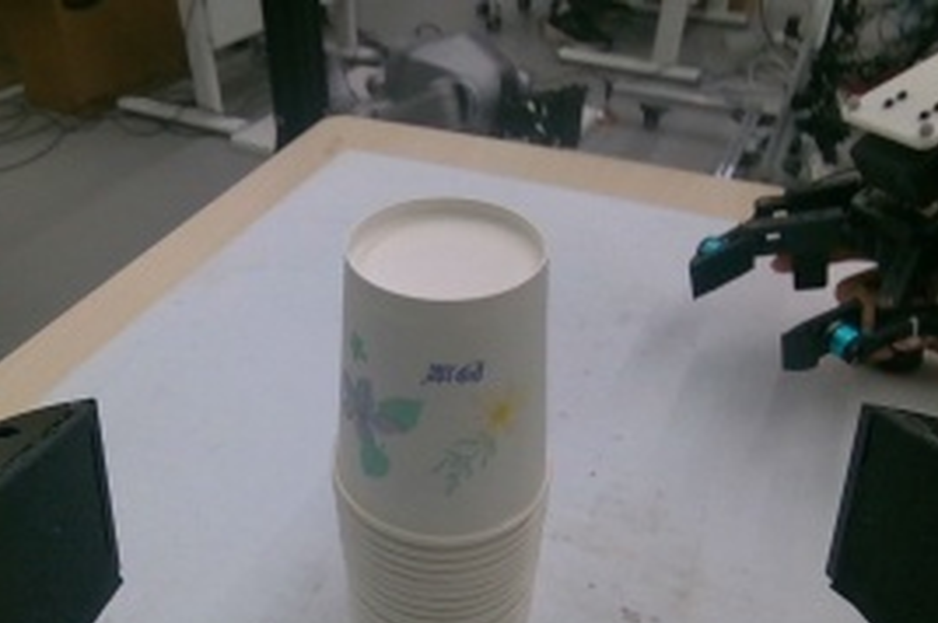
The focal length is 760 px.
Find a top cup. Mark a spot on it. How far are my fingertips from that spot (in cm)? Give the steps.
Where the fingertips would meet: pixel (467, 470), depth ≈ 11.4 cm
Top cup: pixel (442, 442), depth ≈ 20.5 cm
Forward = object depth - fingertip depth = 20.5 - 11.4 = 9.1 cm
Right of the fingertips ≈ 0.1 cm
Down from the fingertips ≈ -0.1 cm
Total distance = √(forward² + right² + down²) = √(9.1² + 0.1² + (-0.1)²) = 9.1 cm
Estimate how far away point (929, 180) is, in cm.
35.4
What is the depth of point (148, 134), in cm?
227.4
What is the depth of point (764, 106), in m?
2.192
